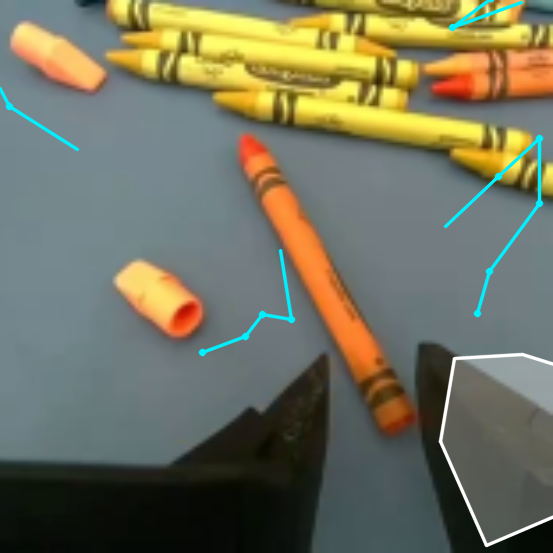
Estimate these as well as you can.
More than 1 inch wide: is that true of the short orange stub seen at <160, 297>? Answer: No
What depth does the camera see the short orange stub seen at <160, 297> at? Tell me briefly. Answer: It's about 4.4 inches away.
